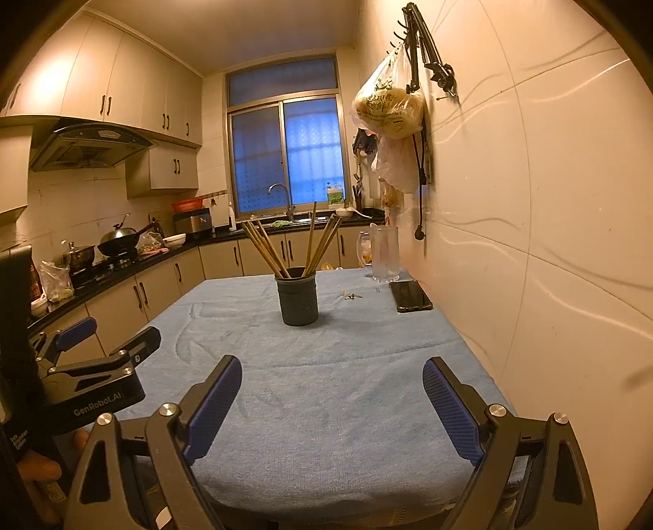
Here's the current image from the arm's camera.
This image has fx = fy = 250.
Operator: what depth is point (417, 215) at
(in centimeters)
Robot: 94.8
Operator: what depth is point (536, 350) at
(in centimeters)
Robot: 30.2
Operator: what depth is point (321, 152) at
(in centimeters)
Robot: 214.3
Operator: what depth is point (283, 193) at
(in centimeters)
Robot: 225.7
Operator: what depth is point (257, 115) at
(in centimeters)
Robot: 197.4
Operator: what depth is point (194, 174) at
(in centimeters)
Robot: 200.4
